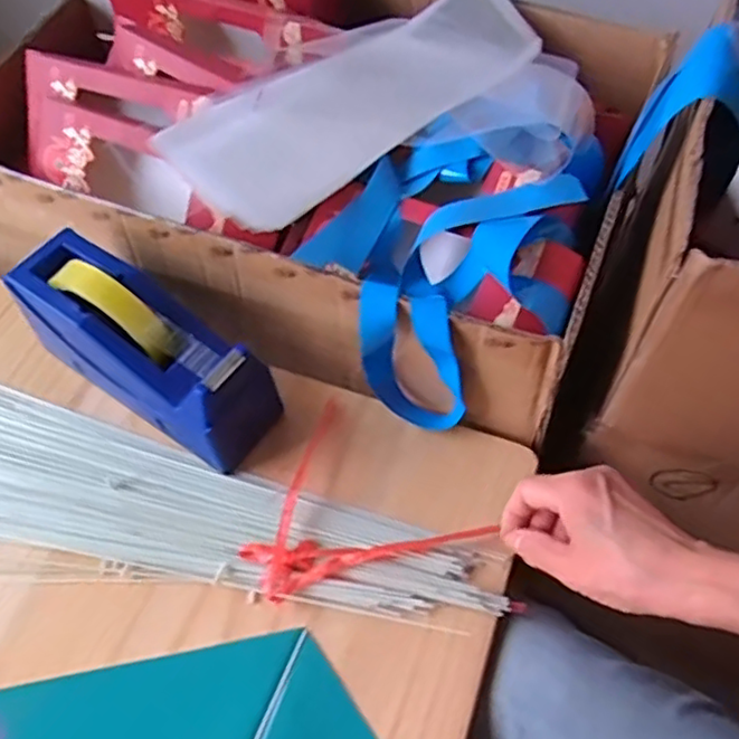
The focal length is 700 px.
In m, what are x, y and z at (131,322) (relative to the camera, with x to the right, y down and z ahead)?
(-0.166, -0.033, 0.488)

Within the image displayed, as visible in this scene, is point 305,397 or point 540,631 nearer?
point 540,631

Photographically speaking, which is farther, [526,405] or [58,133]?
[58,133]

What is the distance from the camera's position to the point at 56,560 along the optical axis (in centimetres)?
48.9

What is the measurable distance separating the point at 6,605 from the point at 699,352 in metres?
0.48

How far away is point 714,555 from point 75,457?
0.43 meters

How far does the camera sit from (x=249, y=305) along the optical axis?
562 mm

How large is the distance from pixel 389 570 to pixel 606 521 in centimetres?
15.5

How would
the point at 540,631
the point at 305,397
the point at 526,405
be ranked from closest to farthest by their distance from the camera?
1. the point at 540,631
2. the point at 526,405
3. the point at 305,397

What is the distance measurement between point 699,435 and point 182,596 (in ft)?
1.22

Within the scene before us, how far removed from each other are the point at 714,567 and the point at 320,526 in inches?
9.89

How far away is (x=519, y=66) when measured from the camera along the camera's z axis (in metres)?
0.61

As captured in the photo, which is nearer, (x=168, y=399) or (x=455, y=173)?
(x=168, y=399)

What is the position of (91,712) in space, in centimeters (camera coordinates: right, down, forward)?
(-17.4, 21.5, 44.4)

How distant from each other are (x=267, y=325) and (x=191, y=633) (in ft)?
0.78

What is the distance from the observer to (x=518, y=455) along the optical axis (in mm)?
526

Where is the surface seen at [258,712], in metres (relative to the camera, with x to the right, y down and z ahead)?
(-0.069, 0.213, 0.441)

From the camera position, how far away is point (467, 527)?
50.1cm

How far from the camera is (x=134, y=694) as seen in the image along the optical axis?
0.45 metres

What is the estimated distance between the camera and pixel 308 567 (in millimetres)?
473

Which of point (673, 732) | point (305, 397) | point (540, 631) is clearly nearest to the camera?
point (673, 732)

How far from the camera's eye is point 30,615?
474 mm

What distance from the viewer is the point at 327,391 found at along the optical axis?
1.867 feet
